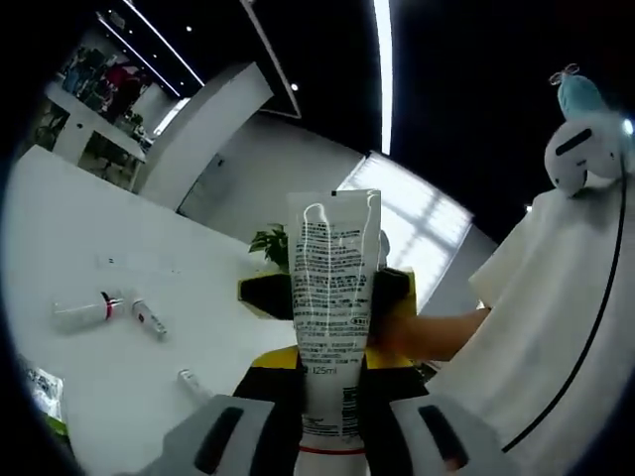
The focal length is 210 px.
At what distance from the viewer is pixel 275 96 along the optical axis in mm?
2652

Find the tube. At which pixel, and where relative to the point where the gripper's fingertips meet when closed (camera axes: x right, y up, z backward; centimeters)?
(332,297), offset (0.5, 2.8, 2.6)

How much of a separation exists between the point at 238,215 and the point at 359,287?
3010 millimetres

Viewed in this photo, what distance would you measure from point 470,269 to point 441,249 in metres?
0.49

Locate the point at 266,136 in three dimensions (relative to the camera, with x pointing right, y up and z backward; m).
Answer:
(-0.998, 1.893, -2.989)

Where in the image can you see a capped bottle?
(81, 312)

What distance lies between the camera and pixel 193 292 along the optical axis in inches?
20.04

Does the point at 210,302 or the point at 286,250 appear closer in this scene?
the point at 210,302

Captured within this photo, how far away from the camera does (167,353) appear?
26.1 centimetres

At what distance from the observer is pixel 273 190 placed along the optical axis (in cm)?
276.9

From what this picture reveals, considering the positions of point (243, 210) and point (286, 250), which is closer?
point (286, 250)

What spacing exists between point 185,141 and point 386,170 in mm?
2622

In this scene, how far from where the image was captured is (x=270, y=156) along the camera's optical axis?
2891 millimetres

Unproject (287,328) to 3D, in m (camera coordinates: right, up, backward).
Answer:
(-0.151, -0.296, -0.751)

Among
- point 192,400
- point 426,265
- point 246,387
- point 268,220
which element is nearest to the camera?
point 246,387

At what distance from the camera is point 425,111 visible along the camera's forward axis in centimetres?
162.5

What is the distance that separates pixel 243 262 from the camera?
114.0cm

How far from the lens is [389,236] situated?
2.44 m

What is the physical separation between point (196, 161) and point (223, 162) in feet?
2.96
